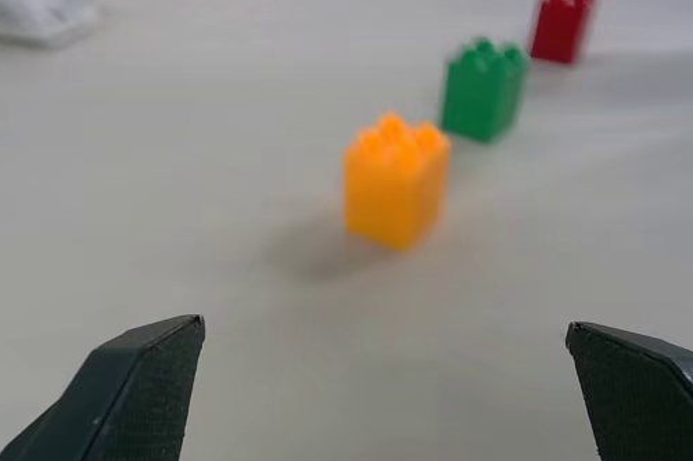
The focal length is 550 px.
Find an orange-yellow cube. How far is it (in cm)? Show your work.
Location: (397, 162)
Edges: (377, 241), (407, 124)
Apparent span = sqrt((407 - 377)^2 + (241 - 124)^2) = 121 px
True span ≈ 4.7 cm
Depth = focal length * true span / apparent span = 550 * 4.7 / 121 = 21.4 cm
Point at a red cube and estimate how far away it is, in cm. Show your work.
Location: (566, 4)
Edges: (538, 17), (588, 27)
Apparent span = sqrt((588 - 538)^2 + (27 - 17)^2) = 51 px
True span ≈ 3.2 cm
Depth = focal length * true span / apparent span = 550 * 3.2 / 51 = 34.5 cm
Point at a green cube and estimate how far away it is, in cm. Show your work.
Location: (485, 76)
Edges: (471, 139), (493, 45)
Apparent span = sqrt((493 - 471)^2 + (139 - 45)^2) = 97 px
True span ≈ 4.7 cm
Depth = focal length * true span / apparent span = 550 * 4.7 / 97 = 26.6 cm
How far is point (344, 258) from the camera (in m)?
0.215
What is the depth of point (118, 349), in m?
0.075
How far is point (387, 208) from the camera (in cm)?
21.5
